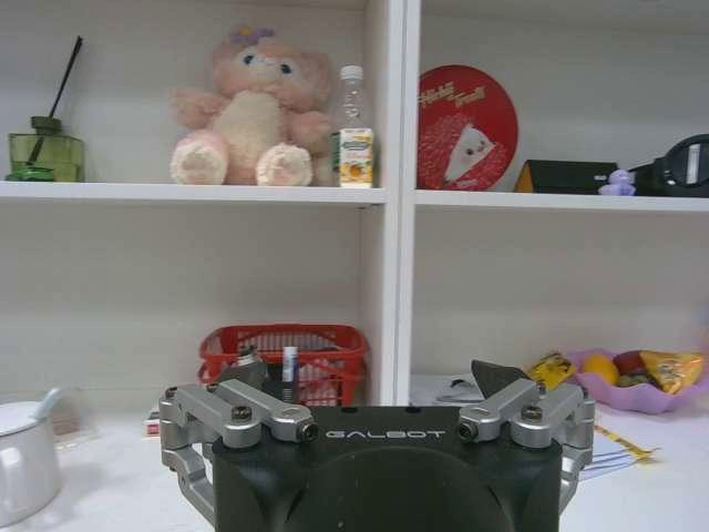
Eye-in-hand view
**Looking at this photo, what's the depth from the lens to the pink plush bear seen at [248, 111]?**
25.0 inches

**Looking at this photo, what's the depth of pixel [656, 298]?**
34.0 inches

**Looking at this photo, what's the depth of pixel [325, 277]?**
31.1 inches

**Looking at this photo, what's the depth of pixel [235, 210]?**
29.9 inches

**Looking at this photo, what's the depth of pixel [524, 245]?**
32.3 inches

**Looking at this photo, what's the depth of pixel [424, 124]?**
27.7 inches

